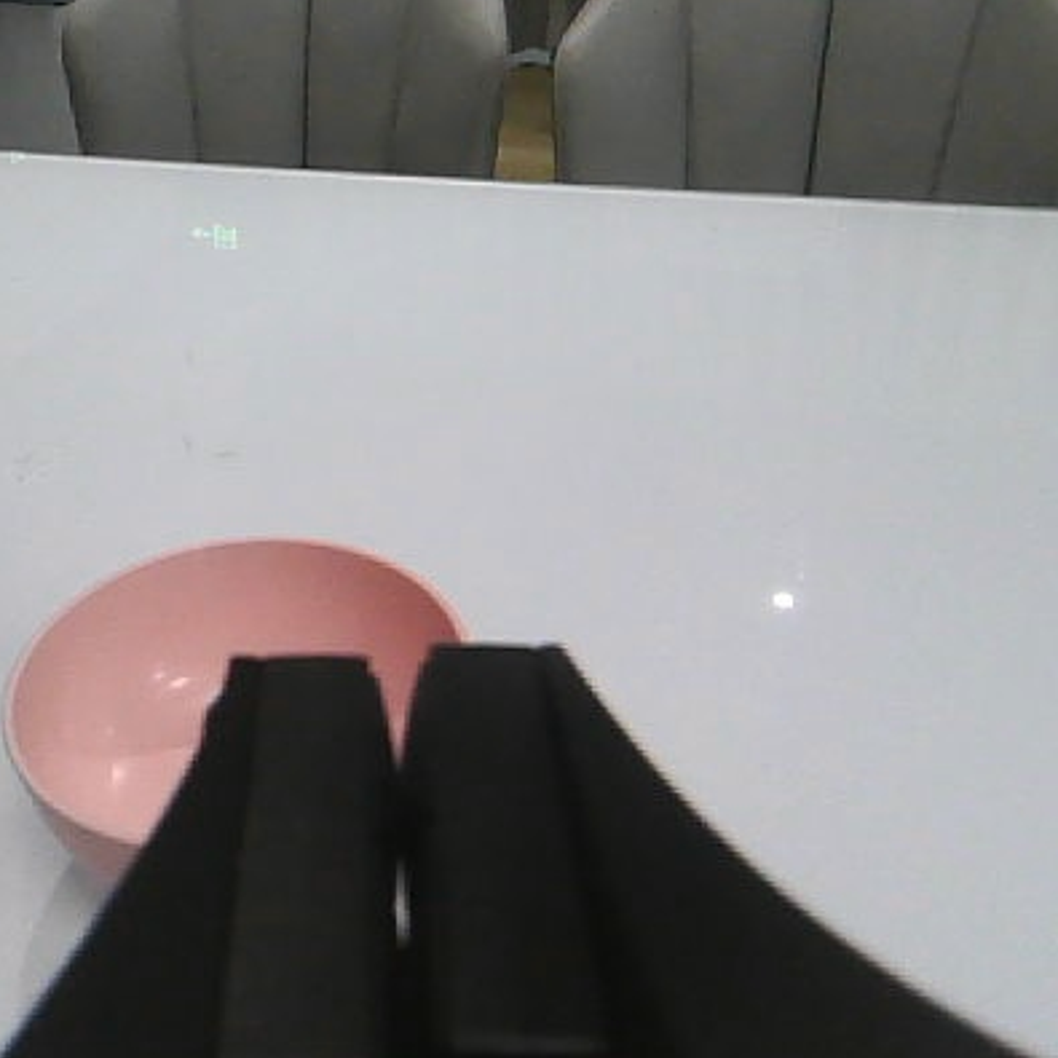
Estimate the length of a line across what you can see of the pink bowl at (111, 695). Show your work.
True span ≈ 13.0 cm
Edge pixels: (20, 769), (419, 579)
Apparent span = √((419 − 20)² + (769 − 579)²) = 442 px
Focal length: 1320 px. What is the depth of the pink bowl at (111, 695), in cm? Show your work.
Distance = focal length × true span / apparent span = 1320 × 13.0 / 442 = 38.8 cm
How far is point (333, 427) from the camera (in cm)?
62.6
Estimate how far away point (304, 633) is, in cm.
43.6
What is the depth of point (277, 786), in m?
0.092
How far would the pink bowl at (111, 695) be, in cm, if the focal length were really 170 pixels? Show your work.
Distance = focal length × true span / apparent span = 170 × 13.0 / 442 = 5.0 cm
